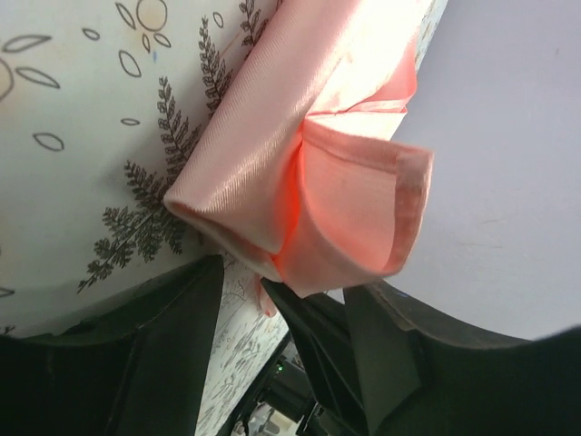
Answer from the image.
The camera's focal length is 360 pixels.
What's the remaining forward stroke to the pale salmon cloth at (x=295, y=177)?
0.6 cm

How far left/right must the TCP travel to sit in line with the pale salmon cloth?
Right: 0.5 cm

